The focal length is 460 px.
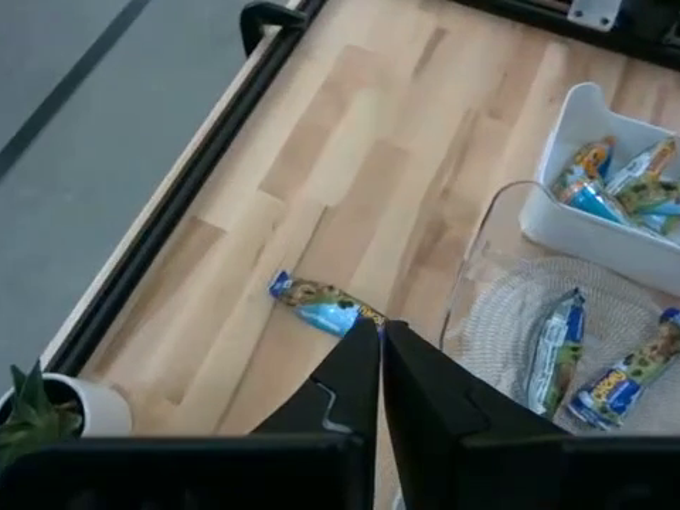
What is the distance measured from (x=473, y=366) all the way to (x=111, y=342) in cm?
32.7

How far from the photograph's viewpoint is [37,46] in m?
1.703

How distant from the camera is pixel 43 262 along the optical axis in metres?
1.353

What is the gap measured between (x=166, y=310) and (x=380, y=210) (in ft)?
0.749

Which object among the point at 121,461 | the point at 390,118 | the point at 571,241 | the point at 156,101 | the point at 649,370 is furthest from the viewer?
the point at 156,101

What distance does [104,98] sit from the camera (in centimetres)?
159.4

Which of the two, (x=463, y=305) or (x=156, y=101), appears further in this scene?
(x=156, y=101)

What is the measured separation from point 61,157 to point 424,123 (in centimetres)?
143.5

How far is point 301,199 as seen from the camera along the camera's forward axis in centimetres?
47.1

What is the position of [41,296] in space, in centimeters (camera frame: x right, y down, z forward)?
(-86.4, 12.1, 131.2)

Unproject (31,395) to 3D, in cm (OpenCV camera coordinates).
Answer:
(-21.5, 9.8, 31.5)

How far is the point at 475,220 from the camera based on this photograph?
459 mm

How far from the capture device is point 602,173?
451 millimetres

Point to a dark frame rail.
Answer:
(153,235)

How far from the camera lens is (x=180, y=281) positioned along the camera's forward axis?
0.438m

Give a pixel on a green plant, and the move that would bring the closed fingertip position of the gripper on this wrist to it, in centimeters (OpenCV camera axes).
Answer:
(48, 411), offset (-21.7, 9.2, 21.2)

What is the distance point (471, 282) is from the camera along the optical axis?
1.418ft

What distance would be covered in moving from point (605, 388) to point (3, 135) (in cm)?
187.9

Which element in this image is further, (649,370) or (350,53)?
(350,53)
